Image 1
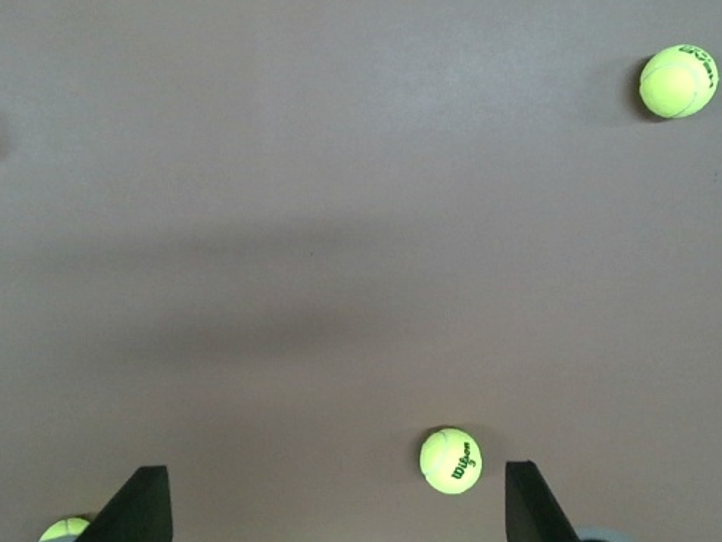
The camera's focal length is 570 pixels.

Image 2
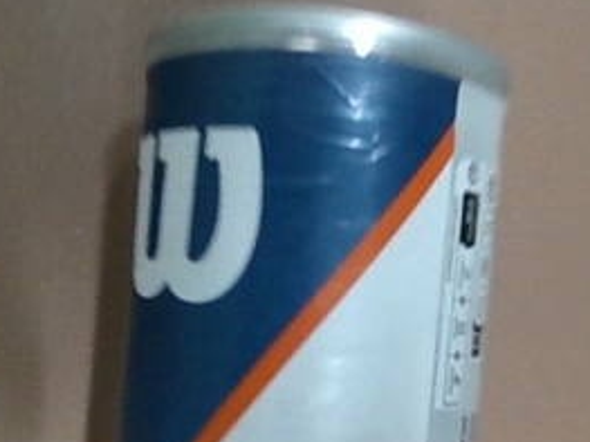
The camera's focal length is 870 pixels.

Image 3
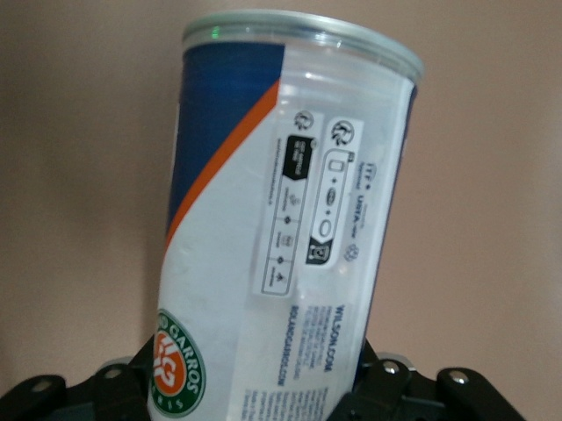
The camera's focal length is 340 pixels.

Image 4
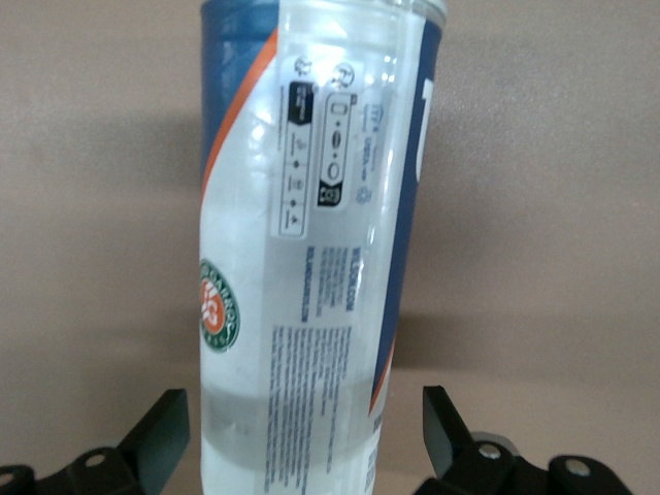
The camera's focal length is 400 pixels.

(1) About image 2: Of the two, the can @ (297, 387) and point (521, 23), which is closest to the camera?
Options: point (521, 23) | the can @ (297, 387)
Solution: the can @ (297, 387)
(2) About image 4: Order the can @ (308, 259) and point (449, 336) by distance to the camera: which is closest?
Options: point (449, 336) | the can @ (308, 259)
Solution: the can @ (308, 259)
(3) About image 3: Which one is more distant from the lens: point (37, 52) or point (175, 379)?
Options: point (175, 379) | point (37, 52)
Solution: point (37, 52)
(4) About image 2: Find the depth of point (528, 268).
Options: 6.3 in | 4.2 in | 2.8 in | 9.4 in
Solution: 9.4 in
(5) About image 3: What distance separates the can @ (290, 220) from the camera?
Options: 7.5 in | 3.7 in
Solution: 3.7 in
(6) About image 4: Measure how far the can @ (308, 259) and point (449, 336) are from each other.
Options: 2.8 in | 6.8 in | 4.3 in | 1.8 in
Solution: 4.3 in
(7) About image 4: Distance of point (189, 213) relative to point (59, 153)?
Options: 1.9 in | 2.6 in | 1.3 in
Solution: 2.6 in
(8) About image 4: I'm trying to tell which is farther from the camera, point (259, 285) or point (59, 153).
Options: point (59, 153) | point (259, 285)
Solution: point (59, 153)
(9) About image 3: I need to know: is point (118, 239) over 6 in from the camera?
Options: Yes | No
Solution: Yes
